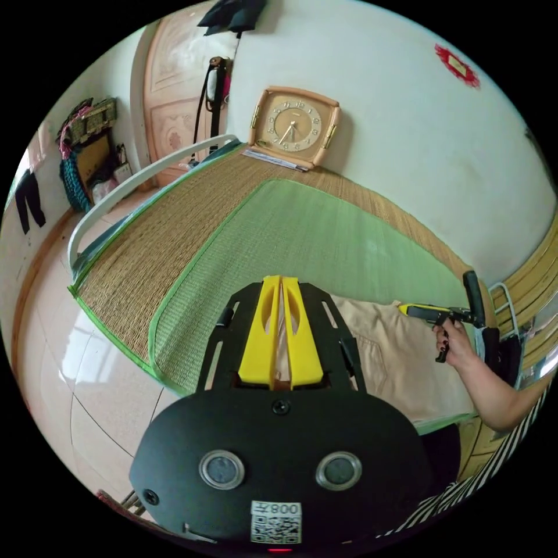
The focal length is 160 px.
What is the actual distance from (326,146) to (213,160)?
61.7 cm

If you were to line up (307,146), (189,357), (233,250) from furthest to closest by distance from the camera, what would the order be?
(307,146), (233,250), (189,357)

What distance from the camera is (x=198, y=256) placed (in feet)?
1.32

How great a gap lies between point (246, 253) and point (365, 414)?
440 mm

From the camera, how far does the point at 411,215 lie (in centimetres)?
89.2

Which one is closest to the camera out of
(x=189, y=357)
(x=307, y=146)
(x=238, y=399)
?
(x=238, y=399)

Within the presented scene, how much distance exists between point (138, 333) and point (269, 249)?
1.329ft

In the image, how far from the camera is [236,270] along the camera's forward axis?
409 mm

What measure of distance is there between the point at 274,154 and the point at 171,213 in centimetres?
69.3

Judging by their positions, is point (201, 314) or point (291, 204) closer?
point (201, 314)

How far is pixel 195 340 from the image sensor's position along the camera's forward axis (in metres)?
0.30

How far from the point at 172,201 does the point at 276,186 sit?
0.43 m

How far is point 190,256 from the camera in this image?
0.40m

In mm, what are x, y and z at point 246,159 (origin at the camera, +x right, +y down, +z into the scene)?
(-198, -703, 742)

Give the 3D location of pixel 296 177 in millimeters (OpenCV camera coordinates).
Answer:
(74, -550, 728)

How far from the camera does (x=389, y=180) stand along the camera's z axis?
0.78 meters

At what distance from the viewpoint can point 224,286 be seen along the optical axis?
38.0 centimetres

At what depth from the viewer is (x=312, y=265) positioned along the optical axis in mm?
471

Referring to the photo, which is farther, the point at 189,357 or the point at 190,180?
the point at 190,180

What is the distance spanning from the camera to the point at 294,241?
50.0 centimetres

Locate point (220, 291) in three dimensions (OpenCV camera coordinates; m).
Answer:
(-0.148, 0.014, 0.372)

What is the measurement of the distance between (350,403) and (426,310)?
54.5 centimetres

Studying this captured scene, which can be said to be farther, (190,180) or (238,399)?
(190,180)
